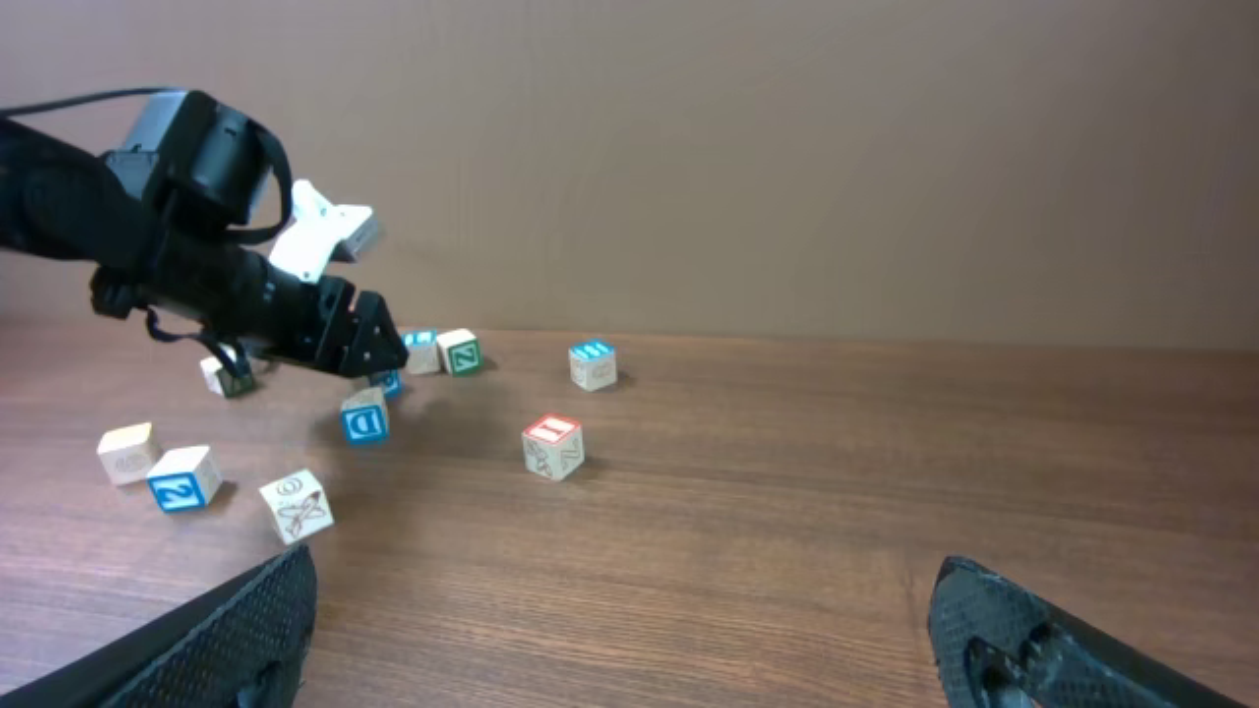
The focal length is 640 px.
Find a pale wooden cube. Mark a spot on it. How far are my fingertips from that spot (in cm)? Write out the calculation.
Where the fingertips would meet: at (622, 585), depth ≈ 9.5 cm
Pale wooden cube: at (296, 498), depth ≈ 37.6 cm
Ahead = object depth − fingertip depth = 37.6 − 9.5 = 28.1 cm
Right of the fingertips ≈ -19.4 cm
Down from the fingertips ≈ 5.2 cm
Distance = √(ahead² + right² + down²) = √(28.1² + (-19.4)² + 5.2²) = 34.5 cm
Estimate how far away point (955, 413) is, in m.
0.470
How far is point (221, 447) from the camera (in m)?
0.487
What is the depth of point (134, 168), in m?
0.338
